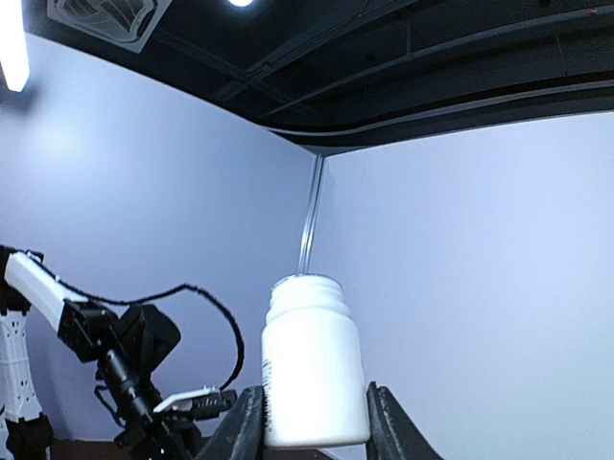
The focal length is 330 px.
Operator: So how far away from us is point (286, 24) in this picture (mm)? Number only.
Robot: 2368
Operator: How much distance separates the camera from point (513, 260) (mm)? Number only.
Robot: 615
Operator: is point (123, 395) closer than 490mm to the camera
Write 1 for yes and 0 for no.
Robot: 1
Operator: In this picture, how far from the camera is point (116, 320) (mm)? Number only.
Robot: 377
Operator: Find the depth of point (288, 232). Answer in mm. Number only.
Robot: 1057
Operator: is point (310, 106) closer than 7000mm to the camera
Write 1 for yes and 0 for no.
Robot: 1
Operator: Tell me the distance between point (116, 320) and point (513, 260). Answer in mm. Number only.
Robot: 748
